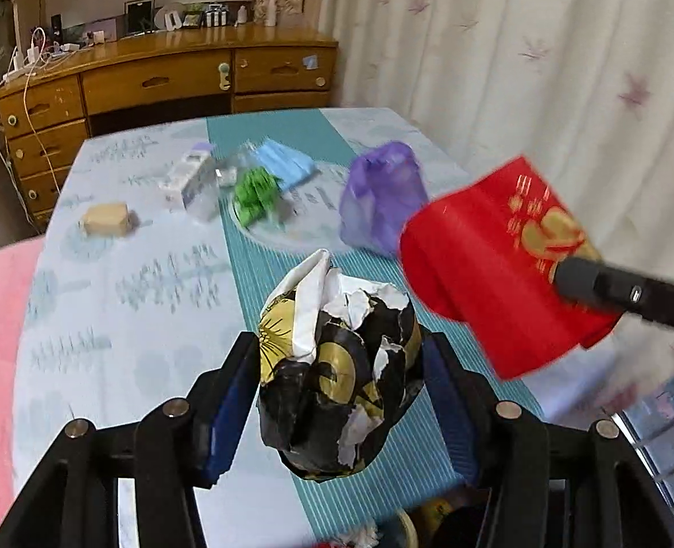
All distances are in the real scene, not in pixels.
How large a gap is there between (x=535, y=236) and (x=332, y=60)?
1.13 m

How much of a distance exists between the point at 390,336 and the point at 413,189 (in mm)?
337

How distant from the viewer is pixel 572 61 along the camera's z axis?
1.205ft

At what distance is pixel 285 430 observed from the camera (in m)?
0.10

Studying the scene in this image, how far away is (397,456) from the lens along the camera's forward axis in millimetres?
246

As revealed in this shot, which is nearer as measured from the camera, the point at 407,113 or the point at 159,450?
the point at 159,450

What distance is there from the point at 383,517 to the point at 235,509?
4.18 inches

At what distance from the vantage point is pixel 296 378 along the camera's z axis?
10.1 centimetres

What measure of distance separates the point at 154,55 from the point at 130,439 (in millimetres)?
1110

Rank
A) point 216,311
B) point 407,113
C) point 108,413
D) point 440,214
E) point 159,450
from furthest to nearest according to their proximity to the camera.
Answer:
point 407,113 > point 216,311 > point 108,413 > point 440,214 > point 159,450

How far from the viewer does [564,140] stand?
0.43 metres

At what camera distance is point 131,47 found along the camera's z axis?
2.742 feet

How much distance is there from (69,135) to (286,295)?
1188mm

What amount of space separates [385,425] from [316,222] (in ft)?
1.09

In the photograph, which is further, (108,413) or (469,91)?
(469,91)

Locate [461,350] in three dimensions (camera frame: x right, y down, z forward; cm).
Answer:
(12.0, 7.5, 32.1)

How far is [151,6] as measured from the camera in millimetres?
944

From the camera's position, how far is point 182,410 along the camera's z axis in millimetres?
75

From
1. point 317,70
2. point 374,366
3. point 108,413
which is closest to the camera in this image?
point 374,366

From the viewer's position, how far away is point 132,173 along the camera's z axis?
0.45m

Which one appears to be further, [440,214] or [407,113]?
[407,113]

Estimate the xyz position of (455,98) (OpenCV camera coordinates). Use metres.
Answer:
(0.243, -0.353, 0.626)

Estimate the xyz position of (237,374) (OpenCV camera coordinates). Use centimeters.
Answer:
(-2.8, 2.8, 9.4)
